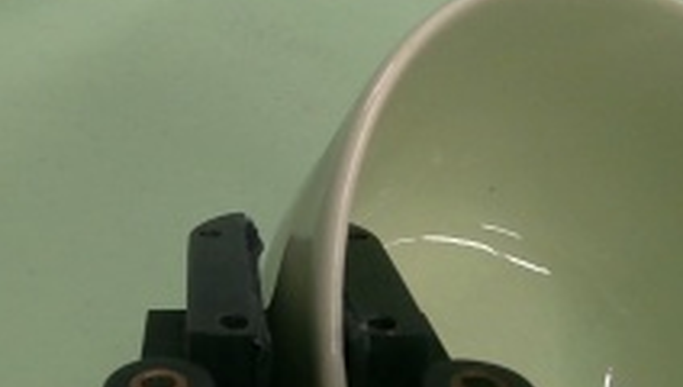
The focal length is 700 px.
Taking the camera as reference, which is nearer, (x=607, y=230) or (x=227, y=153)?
(x=607, y=230)

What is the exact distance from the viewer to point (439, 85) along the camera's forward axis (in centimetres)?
10.9

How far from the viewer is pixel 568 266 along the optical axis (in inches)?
5.78

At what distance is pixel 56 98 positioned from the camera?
0.151 m

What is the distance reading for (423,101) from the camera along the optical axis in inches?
4.40

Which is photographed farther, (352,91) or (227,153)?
(352,91)

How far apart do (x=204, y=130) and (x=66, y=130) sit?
3.4 centimetres

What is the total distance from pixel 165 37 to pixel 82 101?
0.031m

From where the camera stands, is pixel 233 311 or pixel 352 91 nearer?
pixel 233 311

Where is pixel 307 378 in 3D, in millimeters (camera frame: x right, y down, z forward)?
(-4, 19, 72)

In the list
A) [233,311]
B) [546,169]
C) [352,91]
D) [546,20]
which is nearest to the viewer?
[233,311]

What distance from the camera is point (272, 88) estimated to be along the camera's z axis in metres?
0.186

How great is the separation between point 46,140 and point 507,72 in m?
0.095

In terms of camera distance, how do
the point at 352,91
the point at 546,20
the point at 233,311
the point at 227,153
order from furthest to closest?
the point at 352,91
the point at 227,153
the point at 546,20
the point at 233,311

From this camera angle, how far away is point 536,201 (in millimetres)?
140

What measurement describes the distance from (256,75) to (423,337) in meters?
0.126

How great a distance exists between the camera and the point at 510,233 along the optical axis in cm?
14.5

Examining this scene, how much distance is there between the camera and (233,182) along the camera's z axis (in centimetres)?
16.7

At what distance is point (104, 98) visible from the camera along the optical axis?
0.158 m

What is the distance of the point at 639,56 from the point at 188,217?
0.304 feet

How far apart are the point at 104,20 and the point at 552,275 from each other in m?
0.117

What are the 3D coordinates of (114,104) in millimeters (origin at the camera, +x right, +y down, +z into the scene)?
(-53, -21, 159)

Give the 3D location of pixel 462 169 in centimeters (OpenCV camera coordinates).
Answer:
(2.1, -0.4, 13.3)
